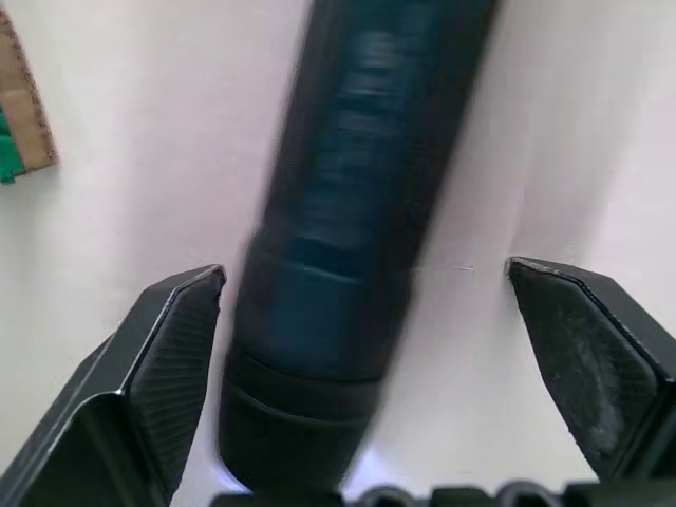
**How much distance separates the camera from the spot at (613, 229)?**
9.6 cm.

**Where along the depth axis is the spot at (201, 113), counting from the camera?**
9.7 cm.

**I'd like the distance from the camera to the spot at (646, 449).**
6.0 cm.

